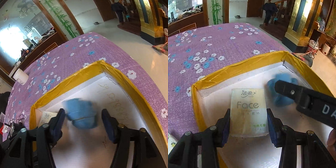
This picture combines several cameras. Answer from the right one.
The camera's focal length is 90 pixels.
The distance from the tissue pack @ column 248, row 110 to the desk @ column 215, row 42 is 0.293 m.
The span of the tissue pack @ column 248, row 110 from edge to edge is 0.045 m.
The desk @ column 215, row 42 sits 0.284 m from the camera.
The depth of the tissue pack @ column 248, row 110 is 0.107 m.
